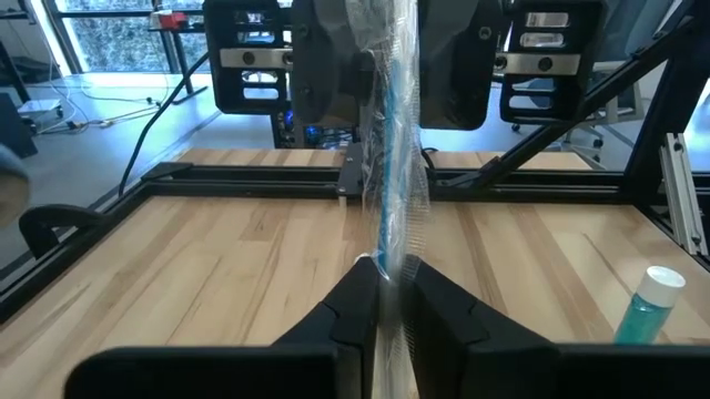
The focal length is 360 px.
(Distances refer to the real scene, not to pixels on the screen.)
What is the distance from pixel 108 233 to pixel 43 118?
3.88 metres

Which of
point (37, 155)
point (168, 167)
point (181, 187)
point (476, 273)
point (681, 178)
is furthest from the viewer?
point (37, 155)

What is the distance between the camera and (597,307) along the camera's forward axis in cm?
34.7

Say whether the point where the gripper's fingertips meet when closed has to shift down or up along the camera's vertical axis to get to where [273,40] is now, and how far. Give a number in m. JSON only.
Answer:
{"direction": "up", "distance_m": 0.101}

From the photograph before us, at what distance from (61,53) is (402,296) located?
18.158 feet

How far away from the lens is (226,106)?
19.1 centimetres

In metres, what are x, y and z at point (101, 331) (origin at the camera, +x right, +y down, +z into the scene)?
(-0.242, 0.122, 0.336)

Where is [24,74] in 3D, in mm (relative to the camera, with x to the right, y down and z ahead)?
(-3452, -1332, 3698)

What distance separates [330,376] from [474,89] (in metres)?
0.15

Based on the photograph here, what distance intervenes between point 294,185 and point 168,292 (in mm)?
231

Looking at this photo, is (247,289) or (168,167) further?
(168,167)

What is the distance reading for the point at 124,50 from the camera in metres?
4.10

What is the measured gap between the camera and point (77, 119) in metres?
3.35

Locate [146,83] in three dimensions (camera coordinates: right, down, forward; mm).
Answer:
(-2477, -1406, 4197)

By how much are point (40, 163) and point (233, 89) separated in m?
3.40

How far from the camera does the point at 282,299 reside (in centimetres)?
36.7

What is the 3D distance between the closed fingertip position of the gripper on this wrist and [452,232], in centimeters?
36.8

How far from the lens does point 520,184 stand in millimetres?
534

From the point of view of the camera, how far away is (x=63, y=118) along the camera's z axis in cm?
336.5

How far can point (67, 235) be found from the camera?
0.47 m

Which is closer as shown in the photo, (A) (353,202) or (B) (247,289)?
(B) (247,289)

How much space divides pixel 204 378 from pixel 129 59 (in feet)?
16.98

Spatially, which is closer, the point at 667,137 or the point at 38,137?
the point at 667,137

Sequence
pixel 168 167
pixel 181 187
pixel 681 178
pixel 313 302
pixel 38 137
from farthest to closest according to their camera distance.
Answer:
pixel 38 137 → pixel 168 167 → pixel 181 187 → pixel 681 178 → pixel 313 302

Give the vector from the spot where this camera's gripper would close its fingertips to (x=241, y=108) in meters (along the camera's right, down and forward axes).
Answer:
(-0.072, -0.070, 0.082)

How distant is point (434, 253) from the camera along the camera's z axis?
424 millimetres

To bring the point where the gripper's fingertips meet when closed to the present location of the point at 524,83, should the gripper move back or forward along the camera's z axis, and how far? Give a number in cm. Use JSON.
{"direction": "forward", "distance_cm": 7.0}
